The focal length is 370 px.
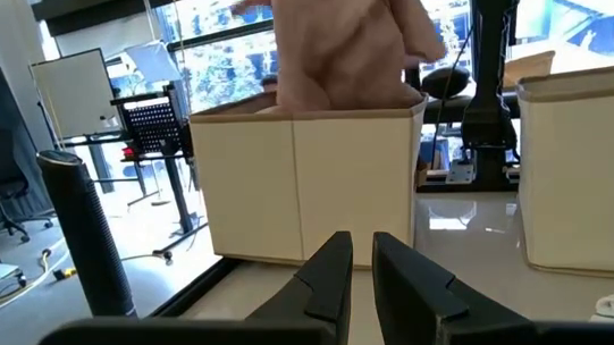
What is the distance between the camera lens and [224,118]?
48.4cm

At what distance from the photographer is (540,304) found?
1.213 feet

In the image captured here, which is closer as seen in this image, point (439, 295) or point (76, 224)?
point (439, 295)

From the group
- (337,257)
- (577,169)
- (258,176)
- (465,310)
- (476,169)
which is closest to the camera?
(465,310)

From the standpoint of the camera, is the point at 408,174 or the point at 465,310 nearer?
the point at 465,310

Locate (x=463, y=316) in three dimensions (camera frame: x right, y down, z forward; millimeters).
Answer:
(25, 23, 57)

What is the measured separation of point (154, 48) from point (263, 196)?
9.746 ft

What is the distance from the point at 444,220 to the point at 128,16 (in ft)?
13.16

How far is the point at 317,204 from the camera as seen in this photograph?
494 millimetres

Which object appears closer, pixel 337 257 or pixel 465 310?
pixel 465 310

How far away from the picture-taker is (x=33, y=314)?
7.208ft

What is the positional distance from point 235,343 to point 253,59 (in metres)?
3.57

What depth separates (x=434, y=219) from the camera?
0.63 metres

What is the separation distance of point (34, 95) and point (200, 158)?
4.39 meters

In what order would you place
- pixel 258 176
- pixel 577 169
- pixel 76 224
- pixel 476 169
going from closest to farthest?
pixel 577 169, pixel 258 176, pixel 476 169, pixel 76 224

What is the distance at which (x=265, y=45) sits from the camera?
3346mm

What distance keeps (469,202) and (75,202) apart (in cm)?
120.2

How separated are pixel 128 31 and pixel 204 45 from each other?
2.820 ft

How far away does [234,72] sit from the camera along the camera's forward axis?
3.51 m

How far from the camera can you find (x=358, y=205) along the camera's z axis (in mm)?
477

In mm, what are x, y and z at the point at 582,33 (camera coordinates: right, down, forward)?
(1948, -983, 2531)

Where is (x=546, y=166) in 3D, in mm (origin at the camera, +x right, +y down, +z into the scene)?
(270, -7, 402)

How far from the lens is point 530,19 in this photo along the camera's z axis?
8.578 ft
